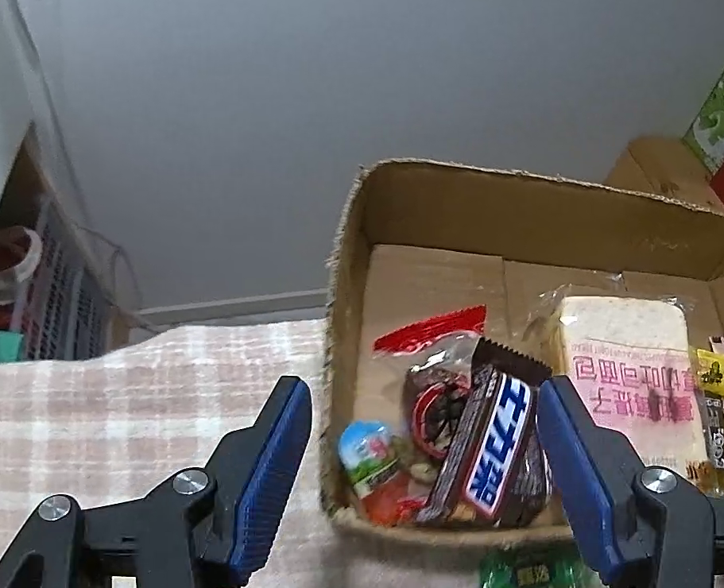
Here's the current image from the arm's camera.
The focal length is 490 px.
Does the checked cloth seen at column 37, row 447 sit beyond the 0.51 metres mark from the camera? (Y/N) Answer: N
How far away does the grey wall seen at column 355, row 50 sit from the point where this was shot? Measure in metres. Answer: About 0.546 metres.
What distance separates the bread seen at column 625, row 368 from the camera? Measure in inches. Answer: 8.1 inches or so.
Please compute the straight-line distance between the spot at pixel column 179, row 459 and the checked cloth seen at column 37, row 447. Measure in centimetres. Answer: They're about 8.2 centimetres apart.
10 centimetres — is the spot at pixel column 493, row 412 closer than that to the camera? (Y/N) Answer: N
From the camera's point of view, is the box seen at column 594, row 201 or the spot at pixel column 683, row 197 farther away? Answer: The spot at pixel column 683, row 197, I'd say.
